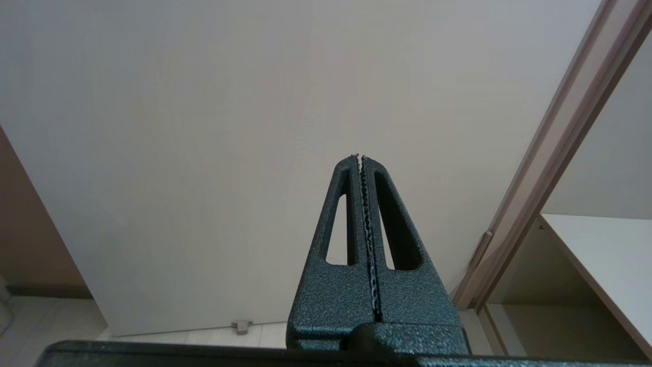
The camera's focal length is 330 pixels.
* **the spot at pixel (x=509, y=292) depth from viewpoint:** 36.6 in
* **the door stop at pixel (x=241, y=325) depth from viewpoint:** 33.3 in
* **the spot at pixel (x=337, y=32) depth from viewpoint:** 17.0 in
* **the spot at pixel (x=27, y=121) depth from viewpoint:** 17.9 in
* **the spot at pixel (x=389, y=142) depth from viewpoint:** 21.9 in
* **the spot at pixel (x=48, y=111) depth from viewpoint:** 17.6 in
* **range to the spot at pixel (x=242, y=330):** 33.3 in
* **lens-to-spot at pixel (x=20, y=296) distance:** 38.4 in
